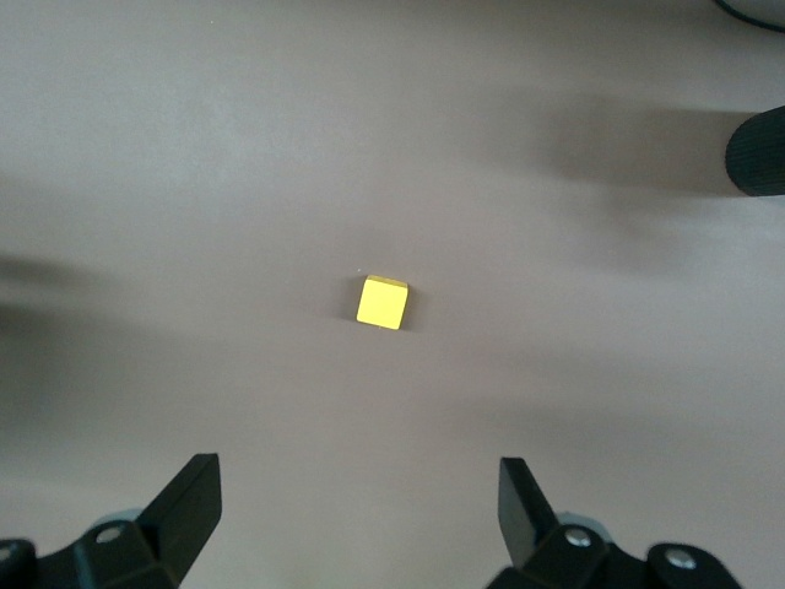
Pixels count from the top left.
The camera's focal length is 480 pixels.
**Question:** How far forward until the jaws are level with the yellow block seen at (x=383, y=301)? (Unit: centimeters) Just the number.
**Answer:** 37.6

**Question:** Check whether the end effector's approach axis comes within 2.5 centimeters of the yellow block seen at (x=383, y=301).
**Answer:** yes

